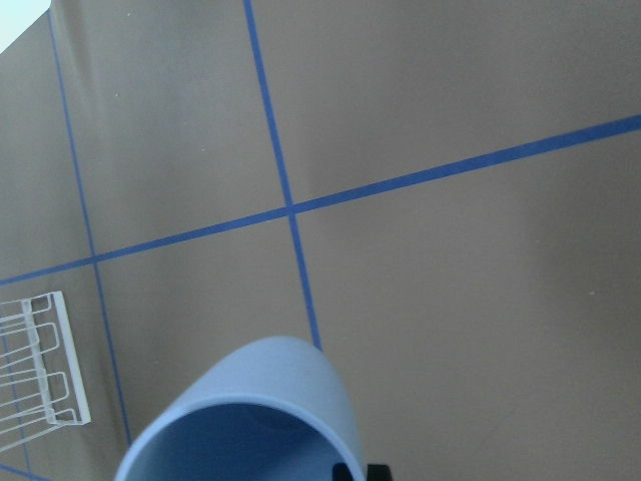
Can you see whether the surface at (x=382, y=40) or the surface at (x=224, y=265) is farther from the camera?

surface at (x=224, y=265)

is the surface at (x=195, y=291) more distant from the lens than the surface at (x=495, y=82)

yes

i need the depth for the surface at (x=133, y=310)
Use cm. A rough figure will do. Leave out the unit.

67

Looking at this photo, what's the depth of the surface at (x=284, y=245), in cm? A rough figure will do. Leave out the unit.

50

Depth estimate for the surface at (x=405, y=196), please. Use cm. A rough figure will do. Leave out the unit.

41

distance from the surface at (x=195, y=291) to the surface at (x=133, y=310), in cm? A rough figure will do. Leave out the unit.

14

